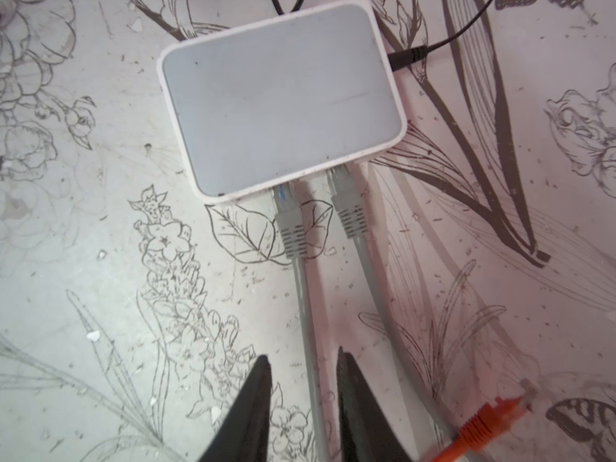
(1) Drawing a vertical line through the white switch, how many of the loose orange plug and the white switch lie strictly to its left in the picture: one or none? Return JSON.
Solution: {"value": "none"}
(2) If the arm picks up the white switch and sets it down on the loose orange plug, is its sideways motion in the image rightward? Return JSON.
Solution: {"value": "yes"}
